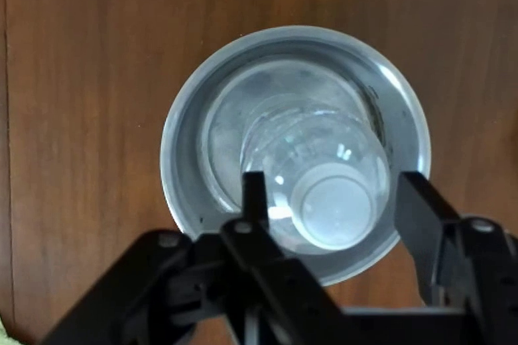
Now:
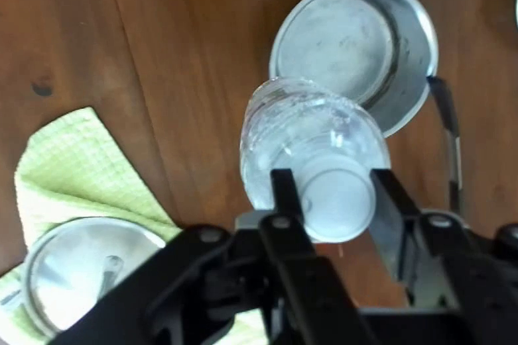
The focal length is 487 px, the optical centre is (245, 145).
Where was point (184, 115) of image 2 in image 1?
[59, 175]
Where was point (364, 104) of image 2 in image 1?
hidden
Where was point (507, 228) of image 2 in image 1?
on the gripper
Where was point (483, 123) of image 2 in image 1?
hidden
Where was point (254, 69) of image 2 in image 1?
hidden
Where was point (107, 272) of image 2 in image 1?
out of view
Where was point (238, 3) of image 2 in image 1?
[169, 41]
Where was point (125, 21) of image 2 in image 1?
[9, 25]
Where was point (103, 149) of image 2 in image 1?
out of view
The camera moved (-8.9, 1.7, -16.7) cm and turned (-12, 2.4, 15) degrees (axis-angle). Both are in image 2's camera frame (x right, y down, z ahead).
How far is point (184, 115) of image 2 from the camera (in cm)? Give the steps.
In image 1: (59, 175)
Lens distortion: small
With the camera's turn undone = (59, 175) rotated by (12, -2.4, -15) degrees = (37, 124)
Shift in x = 37 - 184 = -147 px
Pixels from centre = 37 - 245 = -208 px
Depth = (focal length × move right - pixels from centre × move ahead) / shift = (487 × (-8.9) - (-208) × (-16.7)) / (-147) = (-4334.3 - 3473.6) / (-147) = -7807.9 / (-147) = 53.1 cm
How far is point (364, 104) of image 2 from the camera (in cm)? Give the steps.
In image 1: hidden, so can't triangulate
Depth ≈ 53.4 cm
